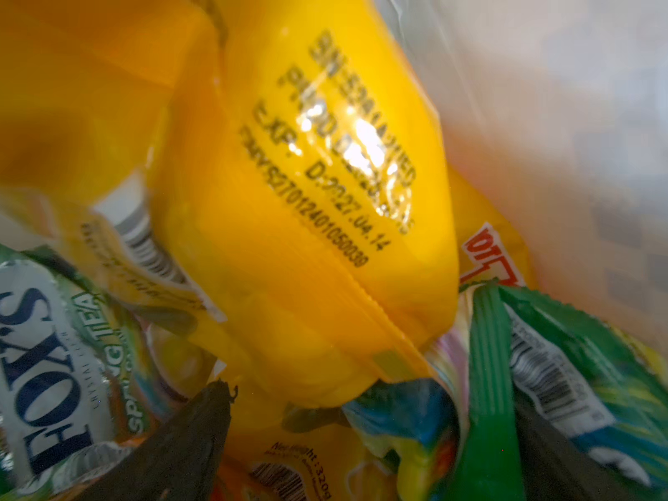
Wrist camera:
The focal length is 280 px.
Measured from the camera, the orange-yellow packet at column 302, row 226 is 5.3 centimetres away.
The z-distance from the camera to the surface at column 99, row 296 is 12.6 centimetres.
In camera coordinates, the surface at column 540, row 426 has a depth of 6.9 centimetres.
